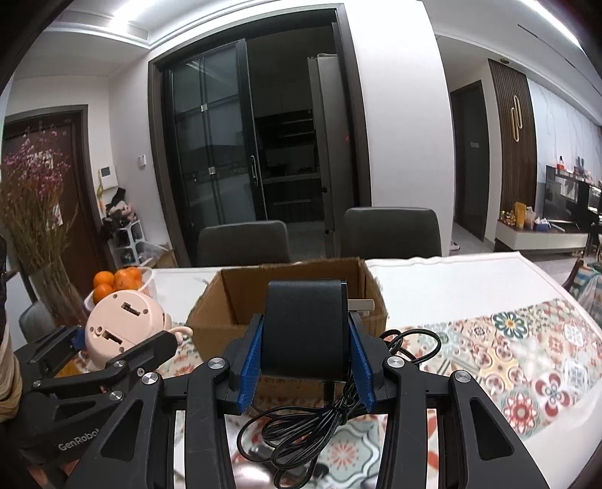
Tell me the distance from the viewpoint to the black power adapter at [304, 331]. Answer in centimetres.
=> Estimated at 10.1 centimetres.
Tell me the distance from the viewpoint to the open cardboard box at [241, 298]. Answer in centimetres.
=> Estimated at 38.3 centimetres.
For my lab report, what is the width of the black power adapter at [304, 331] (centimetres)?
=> Around 4.0 centimetres across.
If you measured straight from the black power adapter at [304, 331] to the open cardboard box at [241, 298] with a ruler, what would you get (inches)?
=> Estimated: 11.9 inches.
